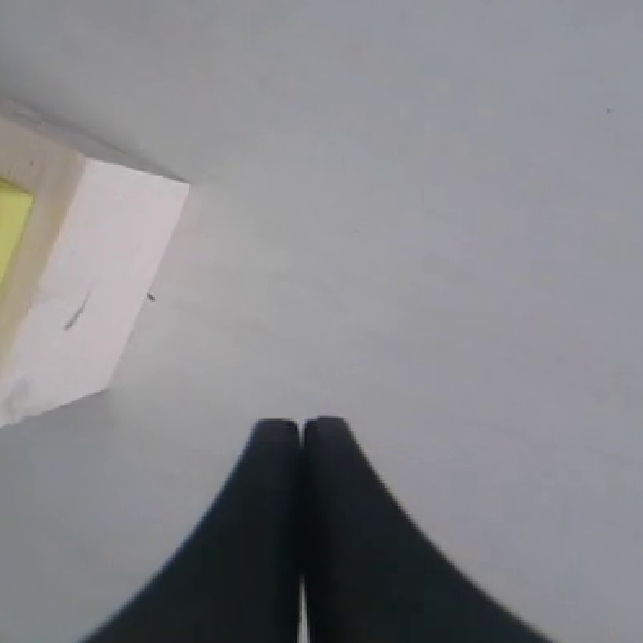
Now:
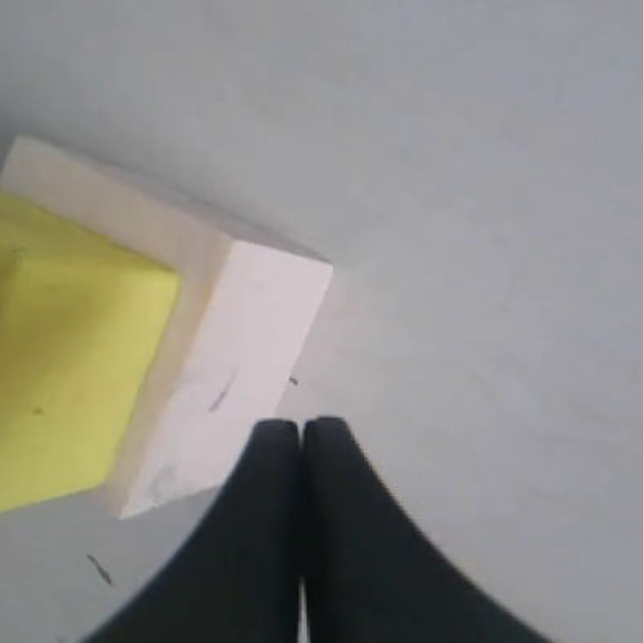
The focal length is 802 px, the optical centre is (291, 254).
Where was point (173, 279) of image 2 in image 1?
[25, 199]
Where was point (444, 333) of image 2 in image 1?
[296, 251]
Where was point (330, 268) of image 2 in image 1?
[187, 187]
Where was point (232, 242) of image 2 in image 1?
[87, 161]
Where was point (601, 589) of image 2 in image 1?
[429, 476]
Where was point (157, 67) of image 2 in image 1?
out of view
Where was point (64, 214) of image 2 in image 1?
out of view
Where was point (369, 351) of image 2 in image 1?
[225, 268]
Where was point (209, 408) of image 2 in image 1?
[66, 327]
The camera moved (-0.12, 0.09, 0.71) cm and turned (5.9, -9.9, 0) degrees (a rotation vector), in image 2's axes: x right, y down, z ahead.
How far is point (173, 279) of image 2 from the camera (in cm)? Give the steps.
Match in image 1: (25, 199)
Lens distortion: small
With the camera's turn undone = (25, 199) rotated by (-5.9, 9.9, 0) degrees = (172, 282)
Disparity in y = 282 − 279 = 3 px, too small to triangulate
Depth ≈ 20.7 cm
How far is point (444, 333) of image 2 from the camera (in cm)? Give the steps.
Match in image 1: (296, 251)
Lens distortion: small
With the camera's turn undone = (296, 251) rotated by (-5.9, 9.9, 0) degrees = (437, 335)
Disparity in x = 437 − 444 = -7 px, too small to triangulate
Depth ≈ 26.4 cm
